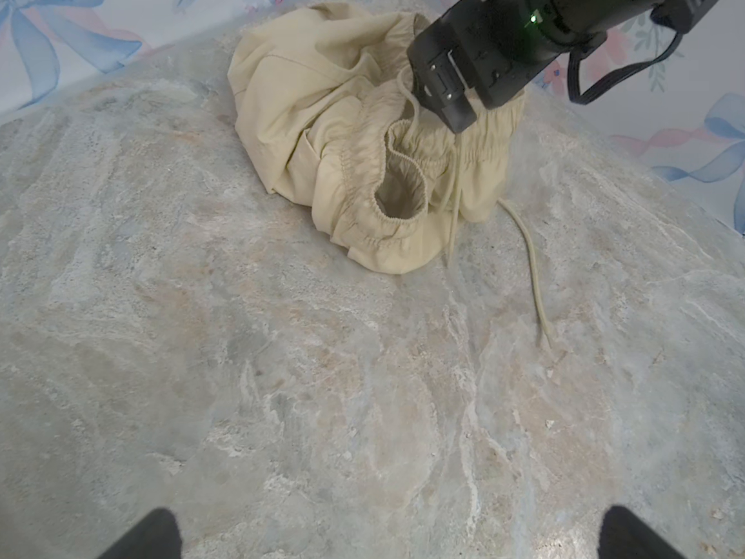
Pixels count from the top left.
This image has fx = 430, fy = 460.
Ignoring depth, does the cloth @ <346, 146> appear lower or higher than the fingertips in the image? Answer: The cloth @ <346, 146> is higher in the image.
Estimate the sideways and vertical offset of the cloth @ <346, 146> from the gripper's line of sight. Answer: It needs 34 mm to the left and 16 mm up.
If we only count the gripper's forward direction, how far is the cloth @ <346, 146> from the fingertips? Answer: The cloth @ <346, 146>: 316 mm.
